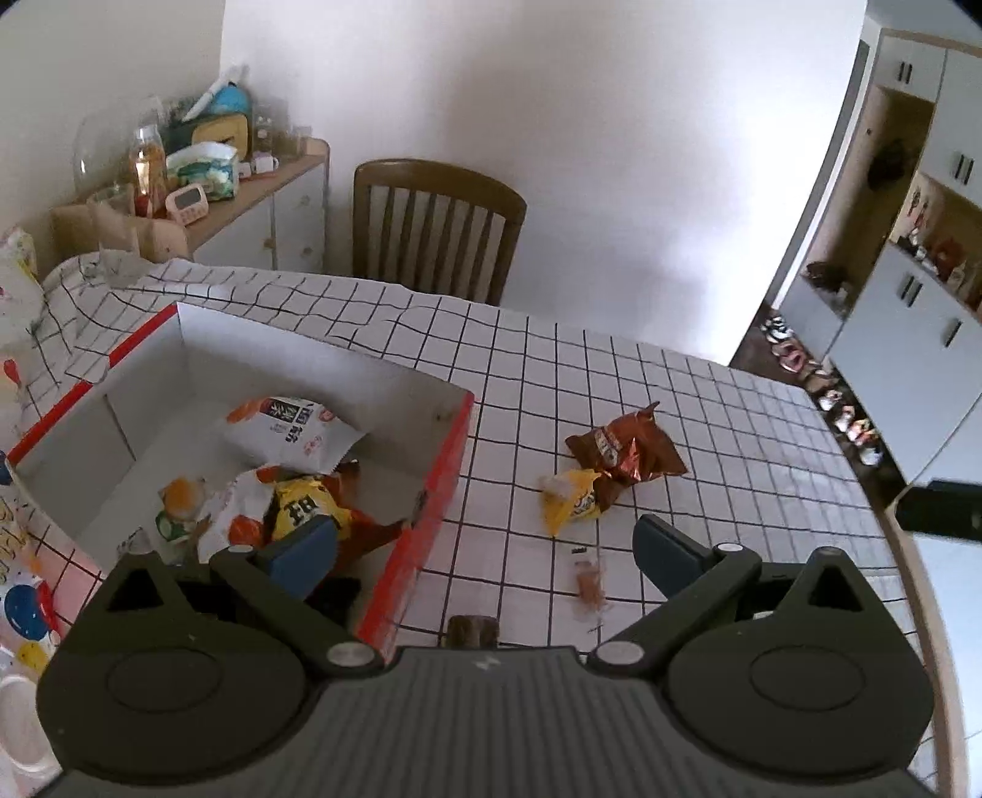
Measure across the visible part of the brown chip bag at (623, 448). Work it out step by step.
Physical size: about 5.6 cm
Edges: (612, 421), (637, 482)
Apparent size = sqrt((637 - 612)^2 + (482 - 421)^2) = 66 px
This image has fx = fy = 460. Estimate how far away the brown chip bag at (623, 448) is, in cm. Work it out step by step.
Depth = focal length * physical size / apparent size = 460 * 5.6 / 66 = 39.0 cm
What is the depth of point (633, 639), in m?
0.06
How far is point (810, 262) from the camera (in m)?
2.34
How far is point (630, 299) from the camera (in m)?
1.21
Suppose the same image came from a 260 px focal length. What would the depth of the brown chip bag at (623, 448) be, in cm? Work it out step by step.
Depth = focal length * physical size / apparent size = 260 * 5.6 / 66 = 22.1 cm
